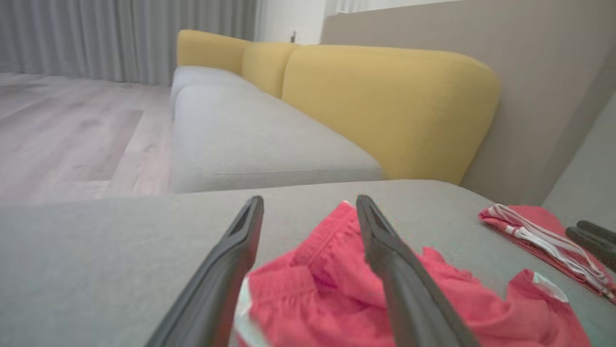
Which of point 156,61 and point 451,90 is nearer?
point 451,90

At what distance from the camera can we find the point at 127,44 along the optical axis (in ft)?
8.599

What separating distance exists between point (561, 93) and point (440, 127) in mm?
338

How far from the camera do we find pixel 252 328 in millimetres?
137

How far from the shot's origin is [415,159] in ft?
2.310

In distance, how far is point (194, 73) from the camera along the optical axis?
163.8 centimetres

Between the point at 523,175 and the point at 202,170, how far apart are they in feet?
2.945

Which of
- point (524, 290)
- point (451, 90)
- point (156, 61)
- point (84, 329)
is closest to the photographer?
point (84, 329)

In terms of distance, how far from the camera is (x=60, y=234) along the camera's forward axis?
21.5 cm

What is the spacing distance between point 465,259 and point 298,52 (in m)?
1.401

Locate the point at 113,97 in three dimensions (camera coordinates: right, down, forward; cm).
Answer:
(-175.3, -78.1, 205.7)

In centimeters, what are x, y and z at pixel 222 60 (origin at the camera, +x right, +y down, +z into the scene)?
(-86.9, -124.7, 235.7)

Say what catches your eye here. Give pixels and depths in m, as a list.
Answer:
- garment (327, 289): 0.177 m

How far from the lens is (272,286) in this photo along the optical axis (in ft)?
0.454

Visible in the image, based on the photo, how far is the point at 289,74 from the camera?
56.11 inches

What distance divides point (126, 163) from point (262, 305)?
128.0cm

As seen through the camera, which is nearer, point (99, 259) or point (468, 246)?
point (99, 259)

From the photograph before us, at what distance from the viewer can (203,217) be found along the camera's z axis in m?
0.277
